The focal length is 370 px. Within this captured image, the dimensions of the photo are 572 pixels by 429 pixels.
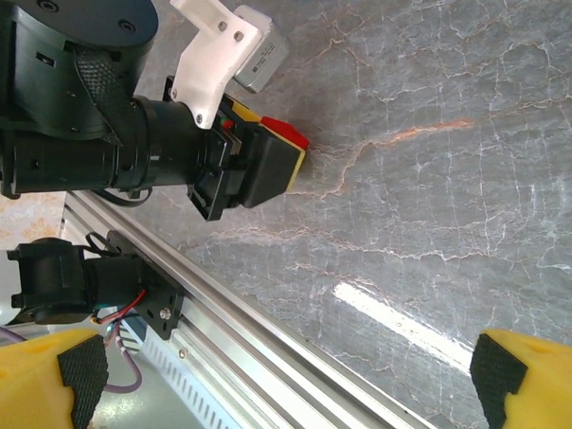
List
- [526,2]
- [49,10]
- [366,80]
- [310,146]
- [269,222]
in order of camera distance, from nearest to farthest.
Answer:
[49,10] < [526,2] < [366,80] < [310,146] < [269,222]

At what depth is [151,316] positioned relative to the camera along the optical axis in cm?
45.7

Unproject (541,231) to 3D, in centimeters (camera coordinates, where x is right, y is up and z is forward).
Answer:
(14.2, -1.0, 20.4)

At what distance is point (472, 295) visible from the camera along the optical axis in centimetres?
22.7

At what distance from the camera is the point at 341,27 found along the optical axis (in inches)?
11.60

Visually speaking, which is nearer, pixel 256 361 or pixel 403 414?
pixel 403 414

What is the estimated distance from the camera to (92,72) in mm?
143

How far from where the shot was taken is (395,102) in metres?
0.263

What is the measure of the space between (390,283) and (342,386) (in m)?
0.093

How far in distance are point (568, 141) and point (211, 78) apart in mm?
198

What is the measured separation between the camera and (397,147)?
0.261 m

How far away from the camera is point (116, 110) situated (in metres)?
0.167

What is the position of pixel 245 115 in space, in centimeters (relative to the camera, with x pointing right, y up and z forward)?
(-3.2, 7.9, 29.4)

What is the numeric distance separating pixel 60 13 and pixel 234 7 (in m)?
0.294

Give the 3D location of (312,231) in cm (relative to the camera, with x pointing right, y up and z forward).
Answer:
(2.2, -1.4, 30.9)

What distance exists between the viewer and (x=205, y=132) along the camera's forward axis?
0.756 feet

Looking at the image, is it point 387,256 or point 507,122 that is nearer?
point 507,122

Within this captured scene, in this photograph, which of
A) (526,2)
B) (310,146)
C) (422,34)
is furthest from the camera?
(310,146)

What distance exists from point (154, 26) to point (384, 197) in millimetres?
182

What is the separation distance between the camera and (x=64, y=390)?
78mm

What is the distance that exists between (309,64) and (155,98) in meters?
0.259

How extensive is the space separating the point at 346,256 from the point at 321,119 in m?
0.113

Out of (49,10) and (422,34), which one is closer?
(49,10)
